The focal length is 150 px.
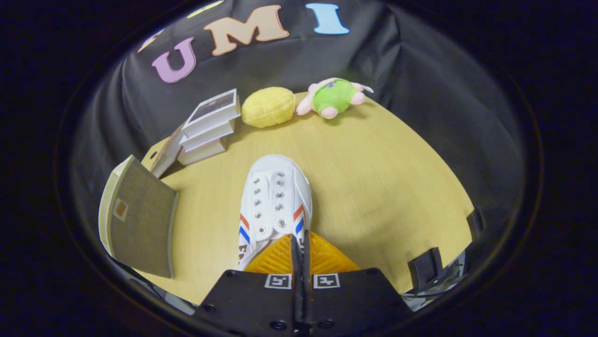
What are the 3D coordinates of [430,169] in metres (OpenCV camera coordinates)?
(0.281, -0.012, 0.250)

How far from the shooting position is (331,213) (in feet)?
0.78

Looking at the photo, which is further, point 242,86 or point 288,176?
point 242,86

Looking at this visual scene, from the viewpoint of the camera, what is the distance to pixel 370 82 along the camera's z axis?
24.71 inches

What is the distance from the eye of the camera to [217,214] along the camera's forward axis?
0.26 meters

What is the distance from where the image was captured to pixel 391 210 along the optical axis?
0.22m

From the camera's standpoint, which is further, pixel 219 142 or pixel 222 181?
pixel 219 142

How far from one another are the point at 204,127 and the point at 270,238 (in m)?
0.37

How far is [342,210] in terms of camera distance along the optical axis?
23.8 cm

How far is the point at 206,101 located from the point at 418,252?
83.7cm

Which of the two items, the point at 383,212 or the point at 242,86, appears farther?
the point at 242,86

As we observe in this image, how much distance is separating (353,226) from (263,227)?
0.15 m

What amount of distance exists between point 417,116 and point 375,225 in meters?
0.81

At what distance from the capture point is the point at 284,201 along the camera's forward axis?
16.1cm

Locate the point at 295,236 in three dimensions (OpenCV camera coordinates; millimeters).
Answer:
(-7, 67, 133)

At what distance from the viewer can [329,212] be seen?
240 millimetres

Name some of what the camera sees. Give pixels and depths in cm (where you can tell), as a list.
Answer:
- storage box (140, 220)
- white shoe (275, 201): 16.2 cm
- counter (373, 187): 25.3 cm
- yellow plush toy (268, 107): 36.1 cm

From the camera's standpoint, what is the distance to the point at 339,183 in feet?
0.89
